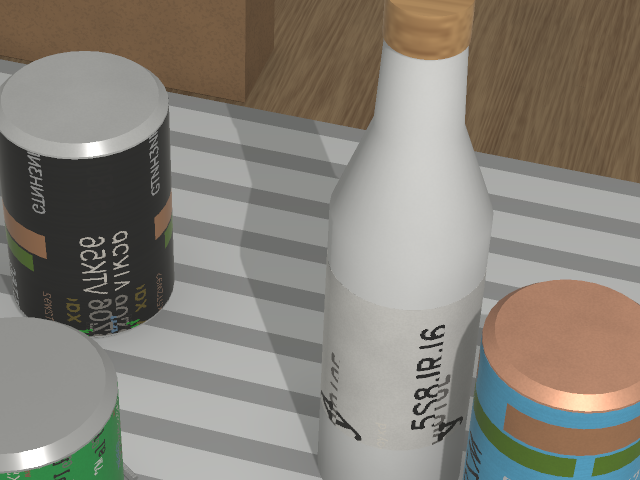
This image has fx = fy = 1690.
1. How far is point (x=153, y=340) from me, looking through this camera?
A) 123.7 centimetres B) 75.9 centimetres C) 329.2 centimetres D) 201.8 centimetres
B
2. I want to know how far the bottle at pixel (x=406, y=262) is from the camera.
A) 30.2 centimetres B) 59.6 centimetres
B
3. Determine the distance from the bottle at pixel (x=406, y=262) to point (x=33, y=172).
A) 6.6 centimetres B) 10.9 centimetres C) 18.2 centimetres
C
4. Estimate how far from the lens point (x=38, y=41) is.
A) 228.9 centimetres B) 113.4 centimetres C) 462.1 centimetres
A
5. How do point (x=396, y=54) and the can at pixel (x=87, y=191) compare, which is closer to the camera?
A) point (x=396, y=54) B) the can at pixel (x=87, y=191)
A
